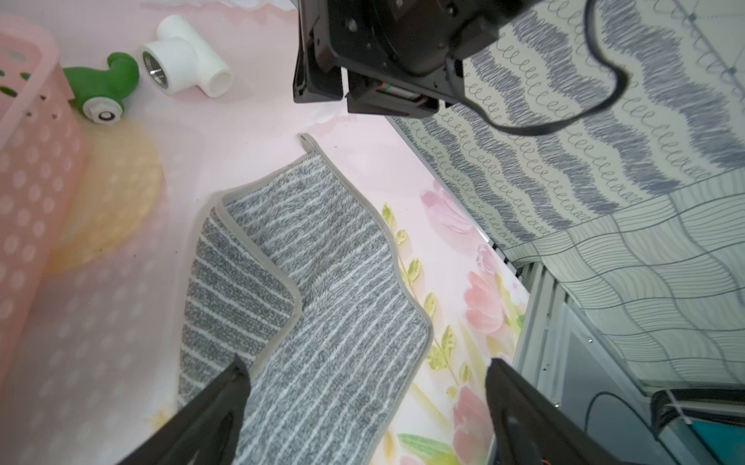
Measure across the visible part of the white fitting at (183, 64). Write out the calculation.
Physical size ≈ 5.7 cm
Edge pixels: (160, 87), (207, 43)
Size in pixels = √((207 − 160)² + (87 − 43)²) = 64 px
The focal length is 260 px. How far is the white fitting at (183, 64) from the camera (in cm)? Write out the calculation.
Depth = focal length × physical size ÷ size in pixels = 260 × 5.7 ÷ 64 = 23.2 cm
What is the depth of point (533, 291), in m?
0.41
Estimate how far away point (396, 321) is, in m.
0.27
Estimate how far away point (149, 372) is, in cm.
17.0
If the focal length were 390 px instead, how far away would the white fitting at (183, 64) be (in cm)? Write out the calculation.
Depth = focal length × physical size ÷ size in pixels = 390 × 5.7 ÷ 64 = 34.7 cm
